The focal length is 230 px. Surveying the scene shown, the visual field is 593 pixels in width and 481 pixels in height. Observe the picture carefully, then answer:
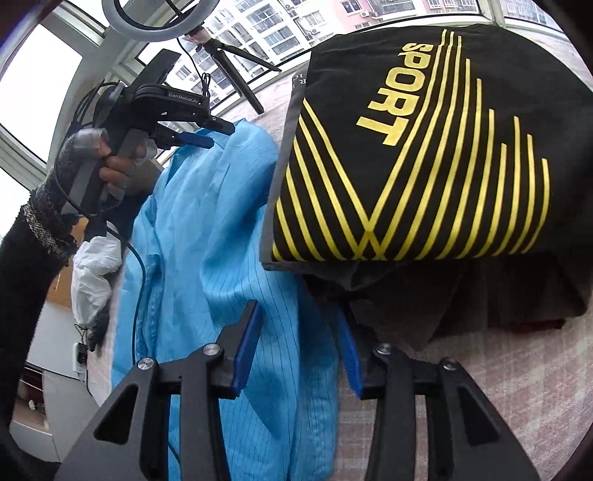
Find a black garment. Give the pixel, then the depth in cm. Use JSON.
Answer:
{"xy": [426, 140], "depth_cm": 7.9}

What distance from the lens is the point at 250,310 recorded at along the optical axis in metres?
0.115

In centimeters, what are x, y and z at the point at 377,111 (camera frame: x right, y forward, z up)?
(4.0, 9.5, 6.7)

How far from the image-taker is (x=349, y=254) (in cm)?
8.5

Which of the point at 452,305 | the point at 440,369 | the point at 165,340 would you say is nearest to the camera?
the point at 440,369

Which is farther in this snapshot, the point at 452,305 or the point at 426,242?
the point at 452,305

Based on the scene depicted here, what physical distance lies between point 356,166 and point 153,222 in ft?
1.323

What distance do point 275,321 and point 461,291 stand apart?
0.114 metres

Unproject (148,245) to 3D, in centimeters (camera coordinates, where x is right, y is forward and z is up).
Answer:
(-24.0, 31.0, 0.0)

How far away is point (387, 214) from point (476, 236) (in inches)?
1.41

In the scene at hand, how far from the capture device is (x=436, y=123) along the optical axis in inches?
3.12

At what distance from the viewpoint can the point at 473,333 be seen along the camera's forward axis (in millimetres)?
96

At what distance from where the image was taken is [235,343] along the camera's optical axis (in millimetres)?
87

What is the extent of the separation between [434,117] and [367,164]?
4.5 centimetres

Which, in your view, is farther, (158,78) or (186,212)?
(186,212)

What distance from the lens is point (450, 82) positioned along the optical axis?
81 mm

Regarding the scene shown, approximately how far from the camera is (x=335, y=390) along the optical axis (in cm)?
12.2

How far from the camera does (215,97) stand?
47.5cm
